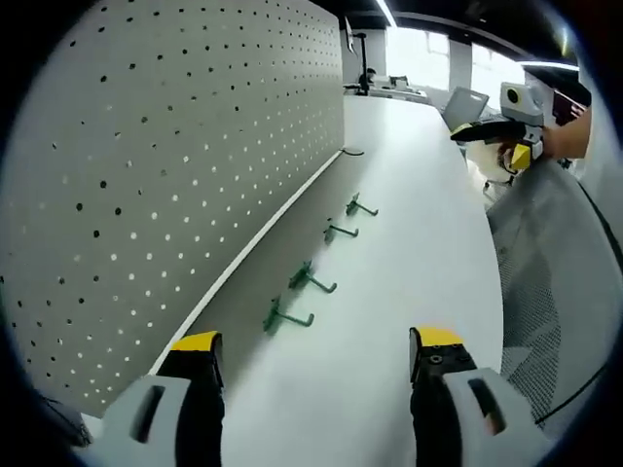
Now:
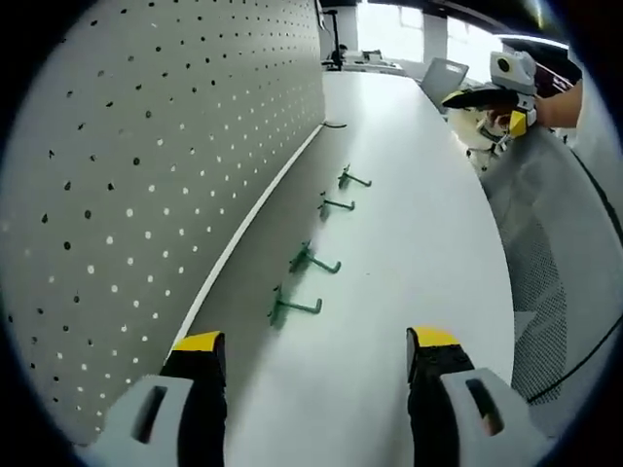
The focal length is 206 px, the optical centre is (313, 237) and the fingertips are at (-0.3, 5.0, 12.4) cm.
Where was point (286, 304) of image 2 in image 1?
[281, 315]
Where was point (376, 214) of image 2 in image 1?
[379, 240]
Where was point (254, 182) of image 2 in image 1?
[268, 202]
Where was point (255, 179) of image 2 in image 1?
[269, 200]
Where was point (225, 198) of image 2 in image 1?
[239, 215]
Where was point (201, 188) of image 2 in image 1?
[218, 202]
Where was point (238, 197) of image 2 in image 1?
[252, 214]
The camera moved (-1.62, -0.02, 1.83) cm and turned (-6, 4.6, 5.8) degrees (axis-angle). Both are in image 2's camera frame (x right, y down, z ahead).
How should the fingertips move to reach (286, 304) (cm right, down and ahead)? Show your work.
In image 1: (281, 315)
Lens distortion: small
Corrected for the turn = (281, 315) rotated by (6, -4.6, -5.8) degrees = (272, 296)
Shift in x = 272 - 286 = -14 px
Pixels from centre = 272 - 313 = -41 px
Depth = (focal length × move right - pixels from centre × move ahead) / shift = (206 × (-1.62) - (-41) × 1.83) / (-14) = (-333.72 - (-75.03)) / (-14) = -258.69 / (-14) = 18.5 cm
Right of the camera ≈ -2.6 cm
Down from the camera ≈ 6.2 cm
From the fingertips = (right, down, depth) - fingertips = (-2.6, 6.2, 18.5) - (-0.3, 5.0, 12.4) = (-2.3, 1.2, 6.1) cm
Between the fingers? no
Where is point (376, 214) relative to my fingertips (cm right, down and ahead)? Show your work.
In image 1: (379, 240)
Lens distortion: small
Corrected for the turn = (379, 240) rotated by (6, -4.6, -5.8) degrees = (360, 213)
Shift in x = 360 - 376 = -16 px
Pixels from centre = 360 - 313 = 47 px
Depth = (focal length × move right - pixels from centre × move ahead) / shift = (206 × (-1.62) - 47 × 1.83) / (-16) = (-333.72 - 86.01) / (-16) = -419.73 / (-16) = 26.2 cm
Right of the camera ≈ 8.2 cm
Down from the camera ≈ -3.1 cm
From the fingertips = (right, down, depth) - fingertips = (8.2, -3.1, 26.2) - (-0.3, 5.0, 12.4) = (8.5, -8.1, 13.8) cm
Between the fingers? no
